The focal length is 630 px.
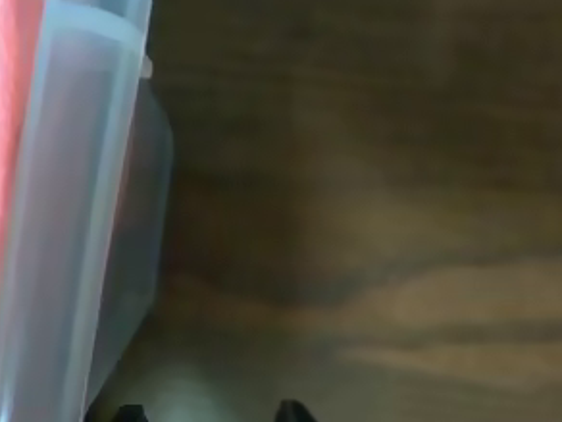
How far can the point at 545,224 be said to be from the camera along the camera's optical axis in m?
0.202

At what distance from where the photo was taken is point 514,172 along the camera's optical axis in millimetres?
202

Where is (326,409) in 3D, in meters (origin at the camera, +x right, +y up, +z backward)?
(0.014, -0.064, -0.202)

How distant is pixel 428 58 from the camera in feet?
0.662

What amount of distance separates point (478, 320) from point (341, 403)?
5.0 centimetres

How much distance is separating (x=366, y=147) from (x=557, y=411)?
0.330 feet

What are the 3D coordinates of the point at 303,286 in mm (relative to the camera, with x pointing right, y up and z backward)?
(6, -24, -202)

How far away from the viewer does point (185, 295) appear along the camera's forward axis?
0.202 meters

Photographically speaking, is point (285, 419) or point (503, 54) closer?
point (285, 419)

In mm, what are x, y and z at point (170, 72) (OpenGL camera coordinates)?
(-36, 45, -202)

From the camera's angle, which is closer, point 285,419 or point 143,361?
point 285,419

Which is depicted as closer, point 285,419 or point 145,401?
point 285,419

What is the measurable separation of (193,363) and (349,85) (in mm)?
102

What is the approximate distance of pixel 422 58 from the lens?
7.95 inches

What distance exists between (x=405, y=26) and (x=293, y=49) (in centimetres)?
3.5

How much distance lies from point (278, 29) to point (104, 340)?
0.116 metres

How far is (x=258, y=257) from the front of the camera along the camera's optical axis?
0.664 ft

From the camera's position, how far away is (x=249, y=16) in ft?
0.662

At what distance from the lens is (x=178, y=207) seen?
20.2cm

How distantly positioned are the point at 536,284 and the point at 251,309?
0.290ft

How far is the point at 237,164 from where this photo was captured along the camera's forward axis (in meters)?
0.202
